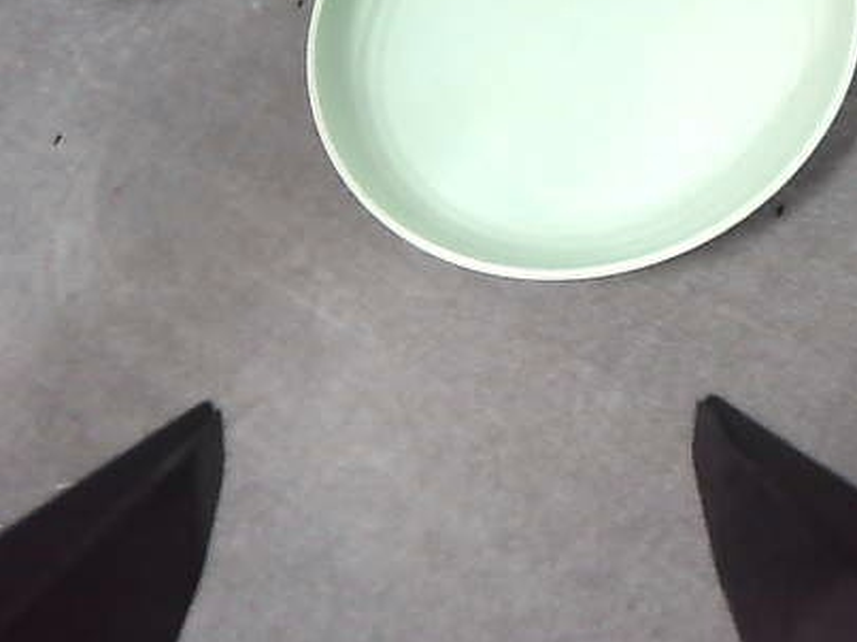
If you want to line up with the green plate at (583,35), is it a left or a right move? right
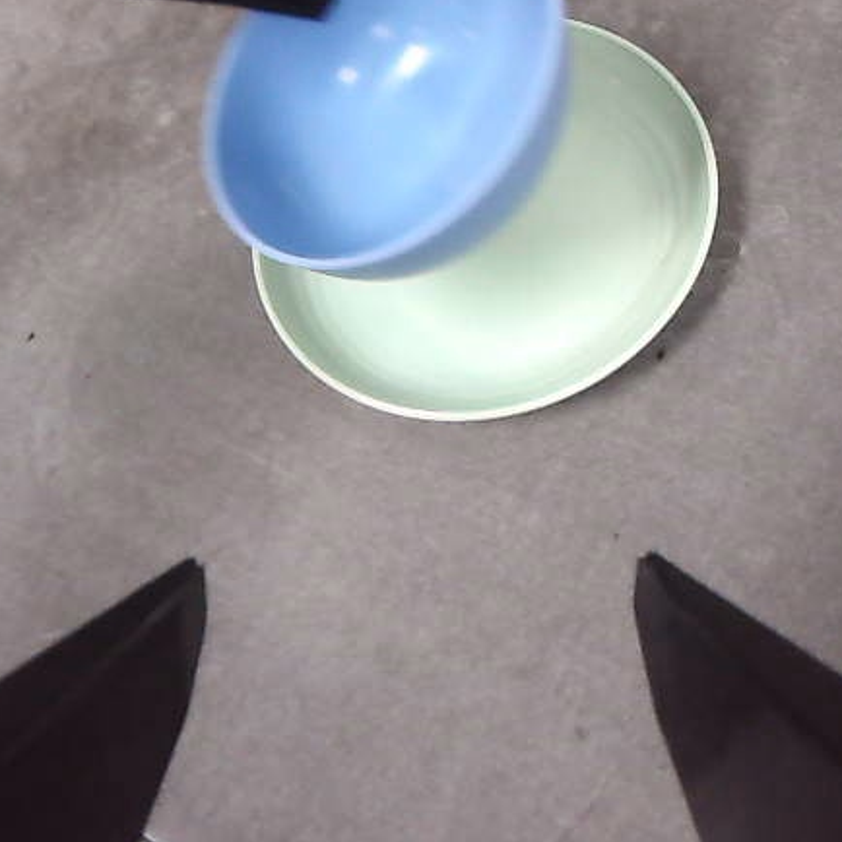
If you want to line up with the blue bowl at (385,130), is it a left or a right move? left
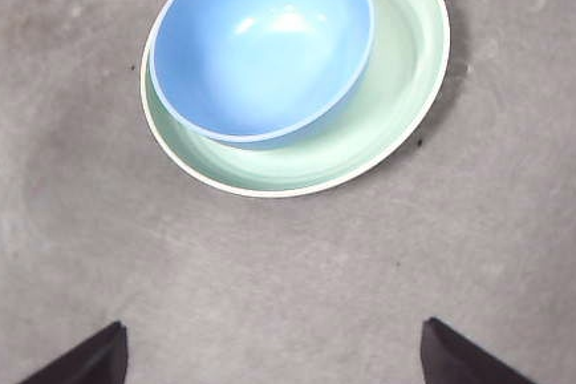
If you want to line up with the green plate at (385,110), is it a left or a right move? right
